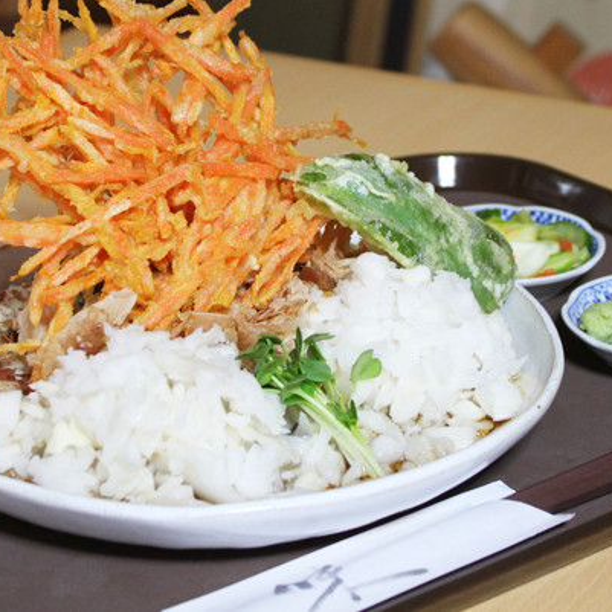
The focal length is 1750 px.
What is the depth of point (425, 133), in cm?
96.5
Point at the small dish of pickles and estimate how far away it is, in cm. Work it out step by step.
Location: (545, 244)
Endpoints: (469, 205), (589, 269)
Apparent size = √((589 − 469)² + (269 − 205)²) = 136 px
True size ≈ 6.0 cm
Depth = focal length × true size ÷ apparent size = 1750 × 6.0 ÷ 136 = 77.2 cm
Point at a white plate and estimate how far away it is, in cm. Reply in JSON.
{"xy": [191, 519], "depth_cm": 54.5}
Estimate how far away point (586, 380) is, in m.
0.681
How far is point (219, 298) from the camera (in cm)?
64.3
